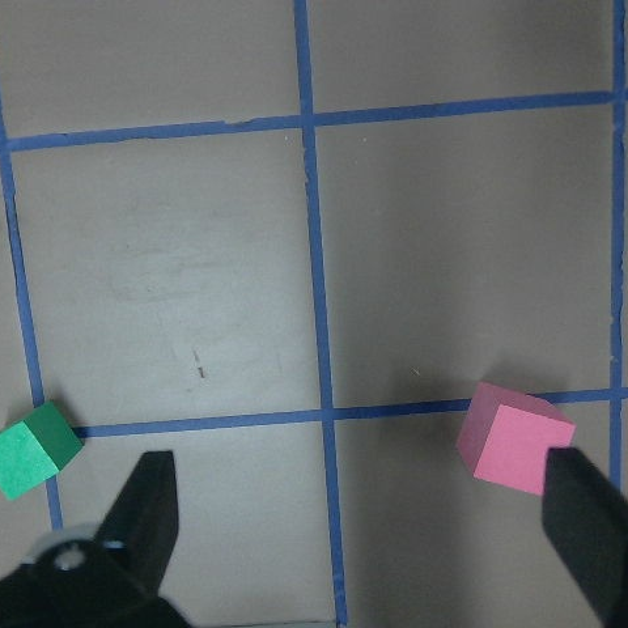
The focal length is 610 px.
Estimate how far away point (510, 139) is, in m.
0.471
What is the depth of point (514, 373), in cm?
50.1
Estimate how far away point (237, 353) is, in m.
0.500
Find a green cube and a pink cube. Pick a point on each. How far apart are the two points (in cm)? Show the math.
Green cube: pixel (30, 452), depth ≈ 45.9 cm
Pink cube: pixel (509, 432), depth ≈ 44.5 cm
Gap across the image ≈ 35.6 cm
Depth gap = 45.9 - 44.5 = 1.4 cm
Total distance = √(gap across the image² + depth gap²) = √(35.6² + 1.4²) = 35.6 cm
